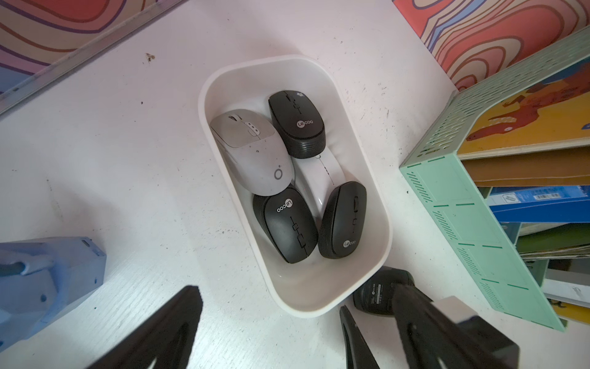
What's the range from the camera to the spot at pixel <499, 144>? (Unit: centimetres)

about 29.2 centimetres

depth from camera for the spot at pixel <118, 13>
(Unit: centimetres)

about 26.0 centimetres

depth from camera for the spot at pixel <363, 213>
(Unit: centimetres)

about 25.5 centimetres

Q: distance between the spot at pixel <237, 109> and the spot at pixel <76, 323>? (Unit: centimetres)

about 25.1 centimetres

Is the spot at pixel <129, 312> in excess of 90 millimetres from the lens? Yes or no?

yes

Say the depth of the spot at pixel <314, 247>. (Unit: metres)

about 0.257 metres

